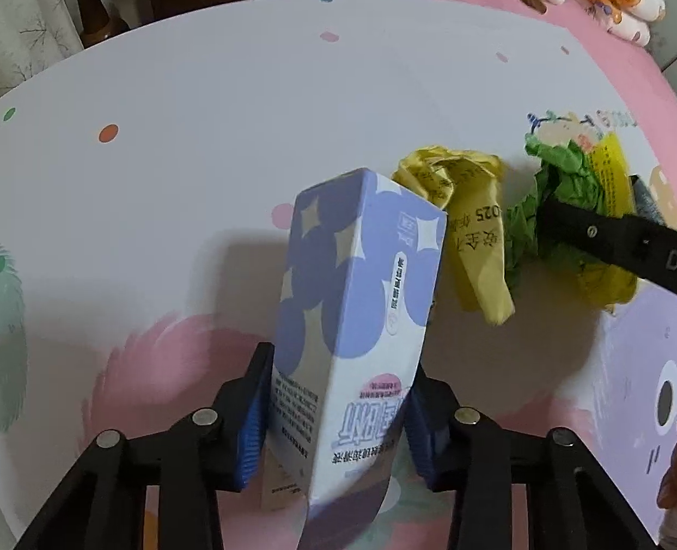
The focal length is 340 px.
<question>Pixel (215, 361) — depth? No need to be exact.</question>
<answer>about 13 cm</answer>
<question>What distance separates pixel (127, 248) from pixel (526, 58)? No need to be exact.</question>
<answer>about 35 cm</answer>
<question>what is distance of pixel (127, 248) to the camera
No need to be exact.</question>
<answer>about 13 cm</answer>
